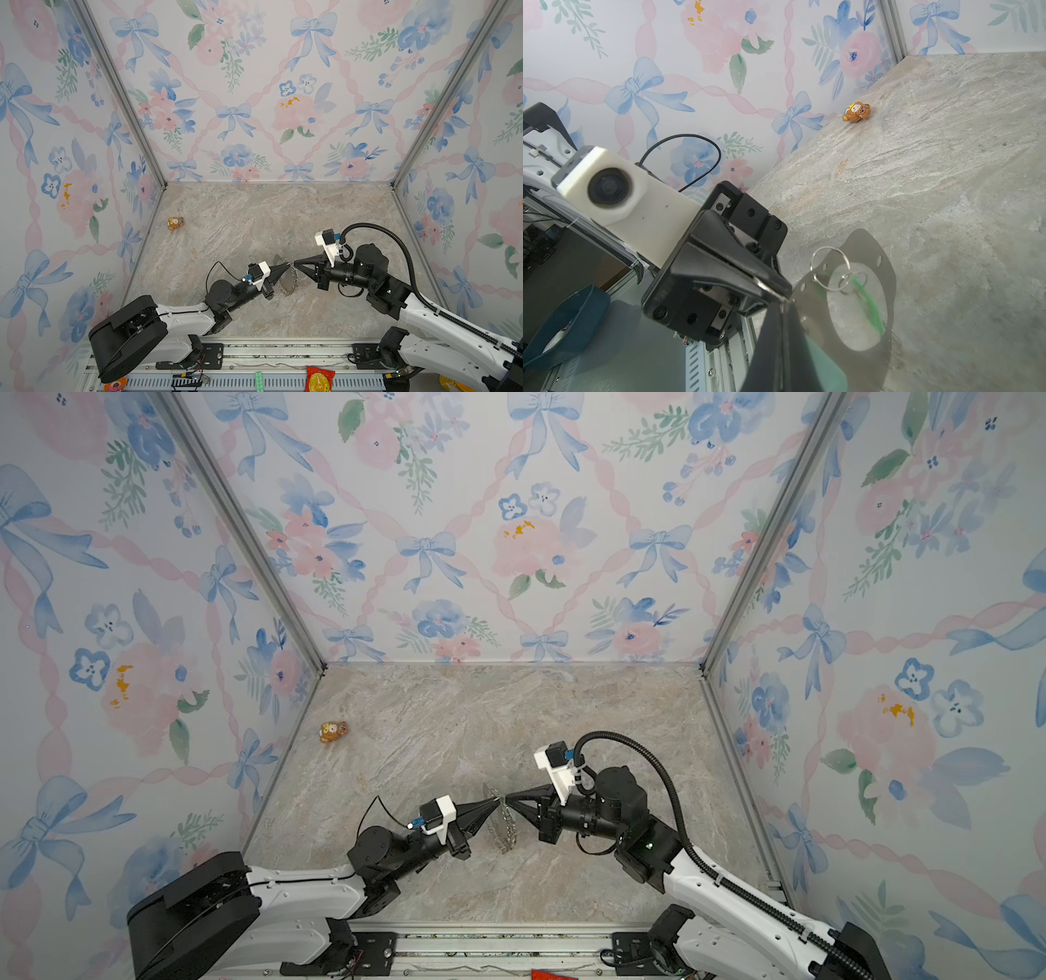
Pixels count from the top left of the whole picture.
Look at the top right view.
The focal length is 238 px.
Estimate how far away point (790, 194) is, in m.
0.589
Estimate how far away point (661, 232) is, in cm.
17.2
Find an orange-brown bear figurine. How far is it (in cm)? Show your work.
Location: (856, 111)
Edge pixels: (845, 112), (871, 112)
Apparent size = 871 - 845 = 26 px
True size ≈ 6.4 cm
Distance = focal length · true size / apparent size = 238 · 6.4 / 26 = 58.6 cm
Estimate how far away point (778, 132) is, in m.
0.743
